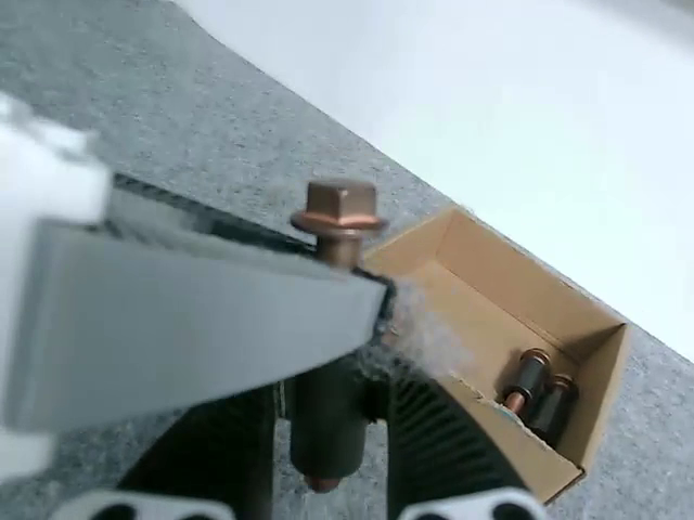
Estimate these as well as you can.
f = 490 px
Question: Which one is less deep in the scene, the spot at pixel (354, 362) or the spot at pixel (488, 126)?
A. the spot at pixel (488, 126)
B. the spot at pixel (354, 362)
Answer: B

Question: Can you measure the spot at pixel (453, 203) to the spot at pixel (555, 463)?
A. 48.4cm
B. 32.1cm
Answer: B

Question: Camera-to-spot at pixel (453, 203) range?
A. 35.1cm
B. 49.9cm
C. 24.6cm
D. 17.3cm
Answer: B

